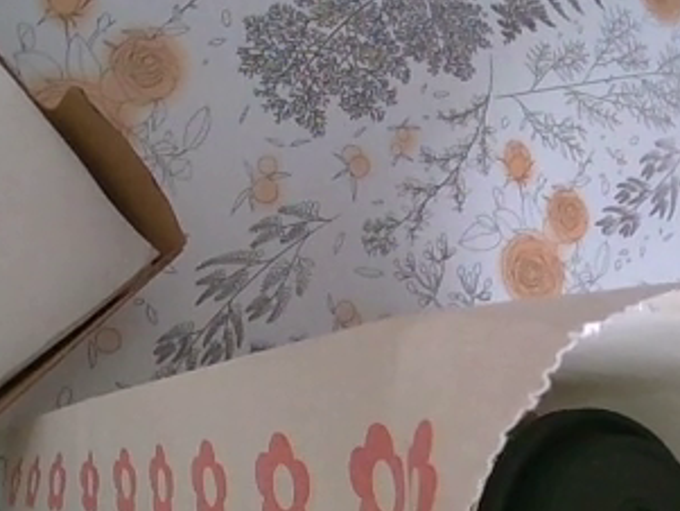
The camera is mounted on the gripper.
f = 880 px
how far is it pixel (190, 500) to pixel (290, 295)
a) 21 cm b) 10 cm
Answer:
a
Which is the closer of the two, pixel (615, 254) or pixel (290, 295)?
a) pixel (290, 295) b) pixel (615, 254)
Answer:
a
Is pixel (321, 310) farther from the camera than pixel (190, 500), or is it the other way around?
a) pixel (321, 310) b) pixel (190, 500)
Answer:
a
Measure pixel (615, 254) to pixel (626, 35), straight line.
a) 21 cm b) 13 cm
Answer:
b
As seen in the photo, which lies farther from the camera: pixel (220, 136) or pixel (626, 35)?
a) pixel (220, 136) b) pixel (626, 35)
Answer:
b
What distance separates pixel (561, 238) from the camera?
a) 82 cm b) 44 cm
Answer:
b
